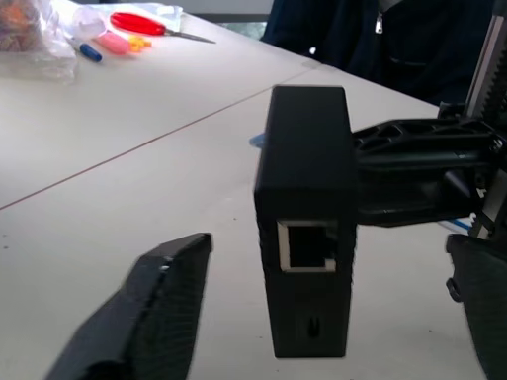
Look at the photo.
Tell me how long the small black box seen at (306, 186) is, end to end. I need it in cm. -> roughly 7.9 cm
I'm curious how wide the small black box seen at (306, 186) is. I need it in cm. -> roughly 2.2 cm
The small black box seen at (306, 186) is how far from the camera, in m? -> roughly 0.083 m
